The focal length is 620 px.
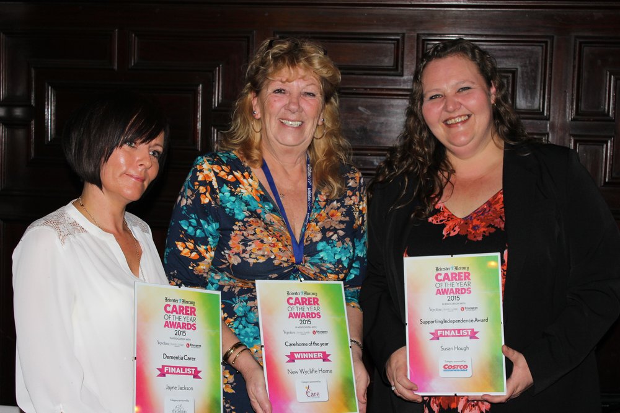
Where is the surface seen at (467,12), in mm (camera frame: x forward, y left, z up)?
(3504, -889, 1095)

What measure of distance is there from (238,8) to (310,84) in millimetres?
1523

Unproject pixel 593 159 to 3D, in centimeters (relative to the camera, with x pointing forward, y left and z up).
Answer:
(354, -161, 27)

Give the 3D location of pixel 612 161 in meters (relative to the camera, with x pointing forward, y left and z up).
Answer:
(3.53, -1.72, 0.25)

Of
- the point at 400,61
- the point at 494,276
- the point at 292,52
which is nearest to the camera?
the point at 494,276

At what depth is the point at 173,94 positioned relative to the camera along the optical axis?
12.1 feet

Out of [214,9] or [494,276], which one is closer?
[494,276]

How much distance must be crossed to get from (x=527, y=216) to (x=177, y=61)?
2361 millimetres

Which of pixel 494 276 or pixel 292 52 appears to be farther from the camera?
pixel 292 52

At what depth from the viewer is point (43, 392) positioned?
5.55 feet

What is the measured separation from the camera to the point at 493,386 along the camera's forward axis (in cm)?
191

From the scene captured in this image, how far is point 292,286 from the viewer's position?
1.97 meters

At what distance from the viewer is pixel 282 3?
3.57m

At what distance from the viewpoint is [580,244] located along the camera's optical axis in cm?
206

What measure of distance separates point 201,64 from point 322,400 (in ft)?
7.73

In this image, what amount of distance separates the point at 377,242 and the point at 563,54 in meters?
1.90

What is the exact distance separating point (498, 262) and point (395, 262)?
416 millimetres

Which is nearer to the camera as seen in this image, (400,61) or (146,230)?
(146,230)

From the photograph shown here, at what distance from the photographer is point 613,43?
349 centimetres

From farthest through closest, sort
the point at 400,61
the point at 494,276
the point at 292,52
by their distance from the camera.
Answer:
the point at 400,61, the point at 292,52, the point at 494,276

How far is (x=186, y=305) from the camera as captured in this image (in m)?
1.85

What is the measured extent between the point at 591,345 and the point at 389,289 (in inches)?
27.3

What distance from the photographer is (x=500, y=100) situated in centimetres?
232
